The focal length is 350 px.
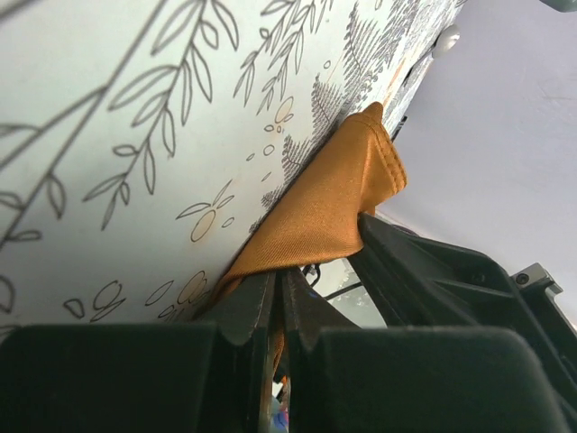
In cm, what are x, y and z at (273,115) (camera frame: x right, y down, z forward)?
(-0.2, -2.4, 8.1)

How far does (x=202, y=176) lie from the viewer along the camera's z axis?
0.219ft

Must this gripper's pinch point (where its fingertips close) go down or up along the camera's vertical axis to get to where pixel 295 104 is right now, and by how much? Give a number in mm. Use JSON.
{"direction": "up", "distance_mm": 48}

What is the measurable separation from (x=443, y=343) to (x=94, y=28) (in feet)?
0.141

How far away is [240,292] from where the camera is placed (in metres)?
0.099

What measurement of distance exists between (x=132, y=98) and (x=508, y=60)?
0.641m

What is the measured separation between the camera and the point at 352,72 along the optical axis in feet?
0.411

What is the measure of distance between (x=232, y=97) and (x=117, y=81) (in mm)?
26

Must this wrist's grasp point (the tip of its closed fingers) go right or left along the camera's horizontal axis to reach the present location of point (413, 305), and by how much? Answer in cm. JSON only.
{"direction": "right", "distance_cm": 5.6}

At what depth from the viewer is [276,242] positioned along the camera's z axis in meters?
0.120

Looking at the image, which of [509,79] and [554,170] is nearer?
[509,79]

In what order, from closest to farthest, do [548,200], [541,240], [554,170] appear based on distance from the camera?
[554,170], [548,200], [541,240]

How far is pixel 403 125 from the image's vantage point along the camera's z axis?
0.702m

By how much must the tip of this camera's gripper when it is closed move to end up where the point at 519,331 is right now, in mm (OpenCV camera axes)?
(104, 30, 1)

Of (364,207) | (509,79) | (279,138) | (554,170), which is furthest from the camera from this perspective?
(554,170)

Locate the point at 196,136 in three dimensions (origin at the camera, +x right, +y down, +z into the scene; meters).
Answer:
(-0.014, -0.013, 0.057)

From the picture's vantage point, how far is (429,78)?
23.76 inches

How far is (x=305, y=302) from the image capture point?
3.62 inches

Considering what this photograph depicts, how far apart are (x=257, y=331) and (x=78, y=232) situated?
4.1cm

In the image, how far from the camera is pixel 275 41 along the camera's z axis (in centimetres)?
6.3

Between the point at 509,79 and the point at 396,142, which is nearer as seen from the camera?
the point at 509,79

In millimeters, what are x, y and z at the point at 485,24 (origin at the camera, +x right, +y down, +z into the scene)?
(296, -282, 506)

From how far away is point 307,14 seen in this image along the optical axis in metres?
0.069

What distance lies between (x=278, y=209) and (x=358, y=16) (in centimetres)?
6.4

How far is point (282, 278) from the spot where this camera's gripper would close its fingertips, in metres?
0.035

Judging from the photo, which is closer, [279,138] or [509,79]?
[279,138]

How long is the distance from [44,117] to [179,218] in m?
0.037
